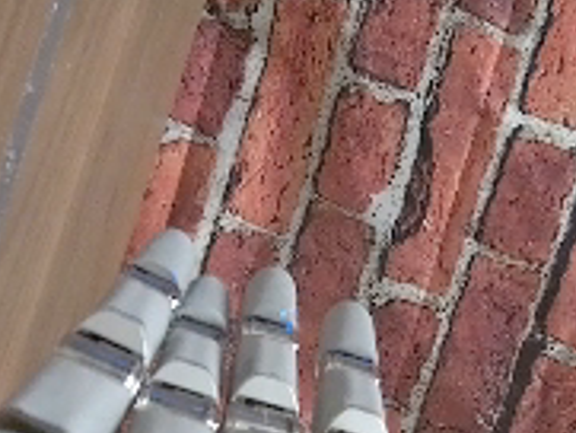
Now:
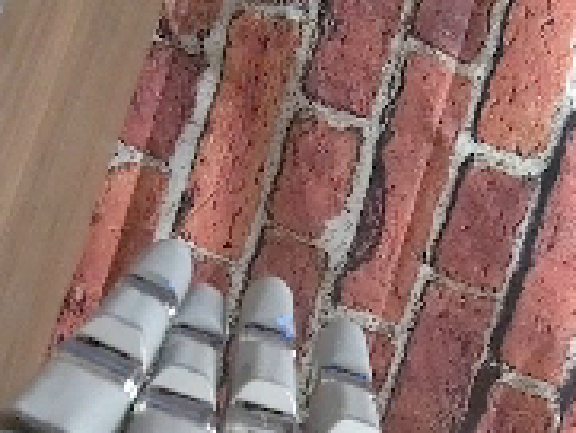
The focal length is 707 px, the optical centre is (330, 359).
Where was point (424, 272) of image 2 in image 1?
[470, 245]
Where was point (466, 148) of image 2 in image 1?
[513, 119]
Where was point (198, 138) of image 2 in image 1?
[247, 113]
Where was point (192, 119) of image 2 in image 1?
[240, 94]
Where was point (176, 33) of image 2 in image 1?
[224, 9]
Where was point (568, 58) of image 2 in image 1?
out of view
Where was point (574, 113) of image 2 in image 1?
out of view
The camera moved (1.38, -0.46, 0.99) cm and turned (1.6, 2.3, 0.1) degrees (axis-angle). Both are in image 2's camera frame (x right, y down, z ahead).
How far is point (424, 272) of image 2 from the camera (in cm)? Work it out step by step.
Match in image 1: (470, 245)
Lens distortion: small, but non-square pixels can throw off triangulation
Estimated depth ~ 56.2 cm
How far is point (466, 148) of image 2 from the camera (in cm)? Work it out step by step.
Match in image 1: (513, 119)
Lens distortion: small, but non-square pixels can throw off triangulation
Estimated depth ~ 55.1 cm
